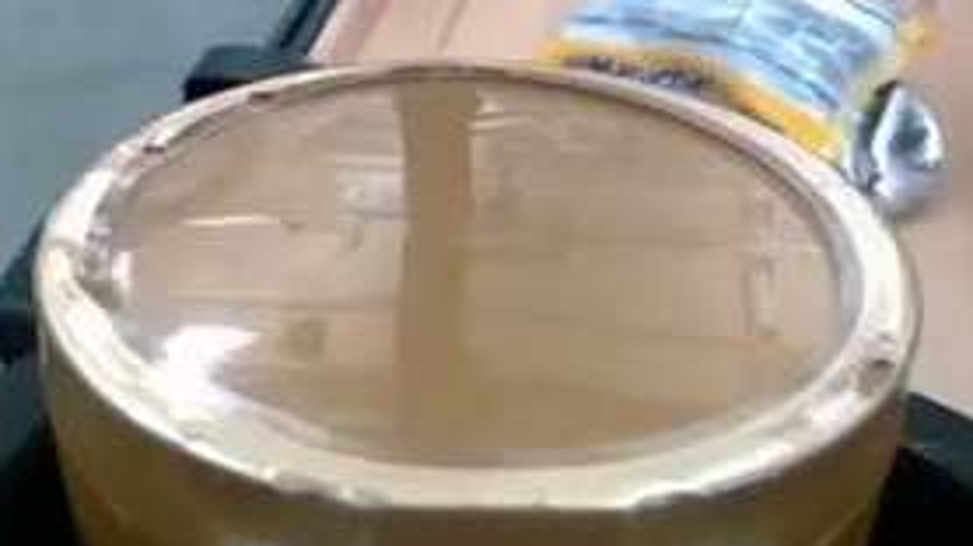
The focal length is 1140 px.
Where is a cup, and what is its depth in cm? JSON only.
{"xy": [467, 425], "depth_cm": 7.6}
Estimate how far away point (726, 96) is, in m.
0.45
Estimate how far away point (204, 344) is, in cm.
7.9
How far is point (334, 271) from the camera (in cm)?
8.9
